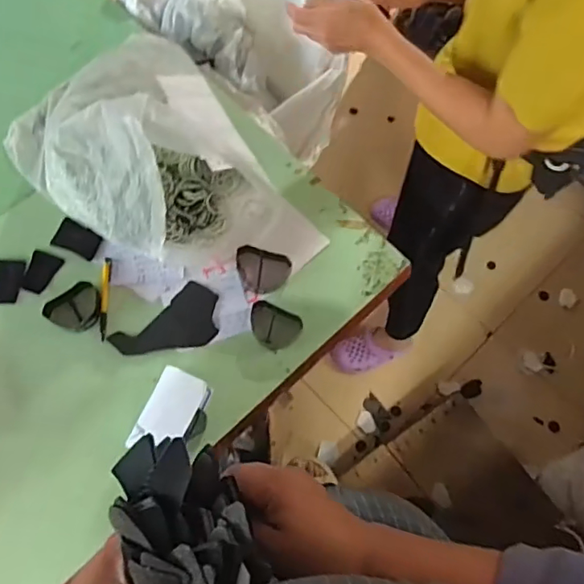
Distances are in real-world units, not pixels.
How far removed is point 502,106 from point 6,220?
77.1 cm

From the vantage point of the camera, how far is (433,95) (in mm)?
702

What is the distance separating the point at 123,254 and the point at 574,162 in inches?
28.00

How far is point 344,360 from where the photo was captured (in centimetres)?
154.9

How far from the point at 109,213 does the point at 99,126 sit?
0.130 m

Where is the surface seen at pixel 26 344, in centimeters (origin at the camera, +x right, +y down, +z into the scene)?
(-40.5, 7.8, 77.3)

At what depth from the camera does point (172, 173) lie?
0.868m

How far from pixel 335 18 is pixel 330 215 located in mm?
300

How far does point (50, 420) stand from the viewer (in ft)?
2.441

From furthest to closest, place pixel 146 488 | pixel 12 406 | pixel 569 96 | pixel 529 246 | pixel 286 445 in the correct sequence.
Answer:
pixel 529 246
pixel 286 445
pixel 12 406
pixel 569 96
pixel 146 488

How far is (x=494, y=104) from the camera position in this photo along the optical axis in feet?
2.160

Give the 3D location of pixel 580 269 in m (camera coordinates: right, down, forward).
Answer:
(0.868, -0.075, 1.685)

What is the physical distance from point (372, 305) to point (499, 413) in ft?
3.019

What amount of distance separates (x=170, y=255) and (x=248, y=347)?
198mm

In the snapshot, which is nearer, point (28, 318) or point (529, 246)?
point (28, 318)

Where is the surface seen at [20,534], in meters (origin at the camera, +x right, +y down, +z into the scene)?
(-0.379, 0.334, 0.715)

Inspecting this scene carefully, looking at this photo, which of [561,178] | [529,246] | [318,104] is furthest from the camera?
[529,246]

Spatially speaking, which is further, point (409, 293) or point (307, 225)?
point (409, 293)

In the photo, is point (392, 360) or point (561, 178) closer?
point (561, 178)

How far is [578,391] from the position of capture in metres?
1.562

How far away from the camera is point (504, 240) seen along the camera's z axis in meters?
1.689

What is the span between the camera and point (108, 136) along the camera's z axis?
748 millimetres

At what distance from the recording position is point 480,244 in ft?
5.529
